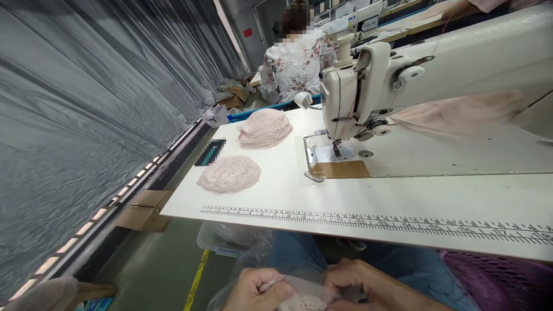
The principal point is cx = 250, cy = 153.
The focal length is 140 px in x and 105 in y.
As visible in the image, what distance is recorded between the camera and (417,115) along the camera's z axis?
0.992 feet

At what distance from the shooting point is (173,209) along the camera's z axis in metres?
0.352

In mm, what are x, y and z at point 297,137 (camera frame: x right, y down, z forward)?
(140, -64, 404)

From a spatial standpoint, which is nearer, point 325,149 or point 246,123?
point 325,149

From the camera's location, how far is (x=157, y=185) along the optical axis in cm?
162.4

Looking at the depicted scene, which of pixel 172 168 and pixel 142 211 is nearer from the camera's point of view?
pixel 142 211

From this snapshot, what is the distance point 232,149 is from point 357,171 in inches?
13.93

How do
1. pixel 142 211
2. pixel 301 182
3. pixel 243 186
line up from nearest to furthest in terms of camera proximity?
1. pixel 301 182
2. pixel 243 186
3. pixel 142 211

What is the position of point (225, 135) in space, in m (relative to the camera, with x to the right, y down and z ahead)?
(-0.103, -0.098, 0.548)

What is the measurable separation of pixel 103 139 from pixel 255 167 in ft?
5.740

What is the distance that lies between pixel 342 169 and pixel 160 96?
2.411 m

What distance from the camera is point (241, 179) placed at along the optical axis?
323 millimetres

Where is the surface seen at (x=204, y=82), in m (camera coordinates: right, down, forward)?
(-0.907, -1.889, 2.695)

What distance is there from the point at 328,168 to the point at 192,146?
2.275 meters

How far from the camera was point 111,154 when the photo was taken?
4.545 ft

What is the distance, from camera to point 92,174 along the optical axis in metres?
1.283

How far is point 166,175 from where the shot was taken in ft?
5.784

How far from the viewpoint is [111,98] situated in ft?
4.504

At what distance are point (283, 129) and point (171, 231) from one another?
76.42 inches

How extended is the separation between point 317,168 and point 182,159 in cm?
214.3

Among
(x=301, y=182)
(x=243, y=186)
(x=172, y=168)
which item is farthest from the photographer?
(x=172, y=168)

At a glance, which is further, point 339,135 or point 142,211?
point 142,211

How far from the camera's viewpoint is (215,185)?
0.345m
